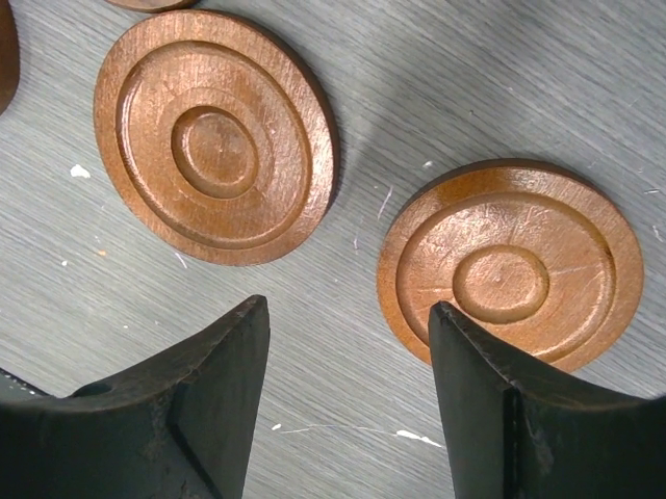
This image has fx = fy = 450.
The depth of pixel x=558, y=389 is seventy-two millimetres.
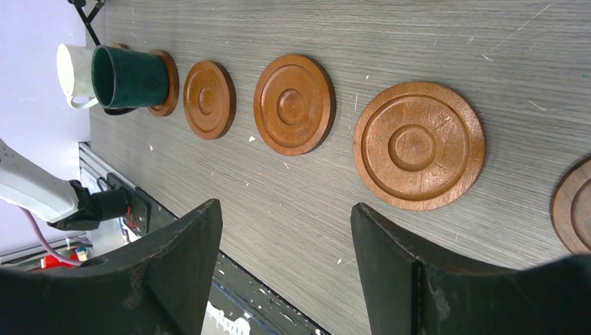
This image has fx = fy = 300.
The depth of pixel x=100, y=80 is four hundred seventy-six millimetres.
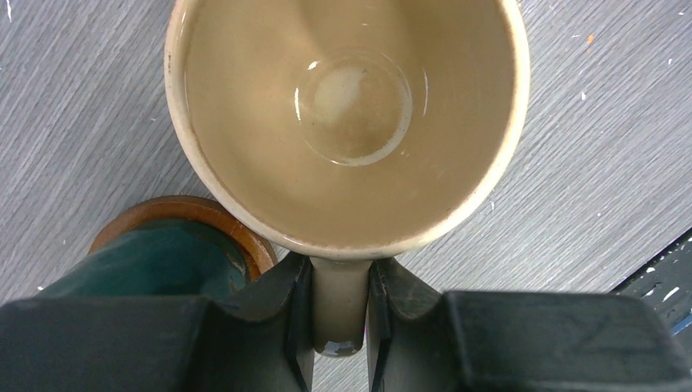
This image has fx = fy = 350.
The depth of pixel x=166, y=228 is one hundred eighty-three millimetres.
